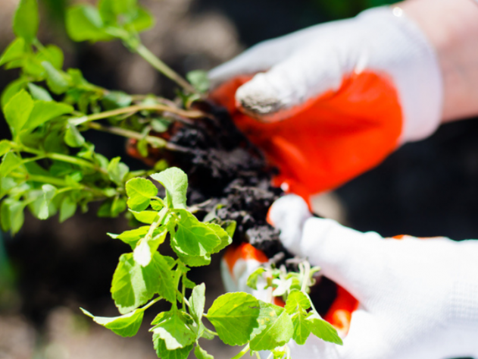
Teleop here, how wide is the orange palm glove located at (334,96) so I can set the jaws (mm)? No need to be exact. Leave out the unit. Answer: 111
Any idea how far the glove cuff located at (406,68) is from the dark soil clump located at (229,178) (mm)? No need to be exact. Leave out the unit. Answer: 165
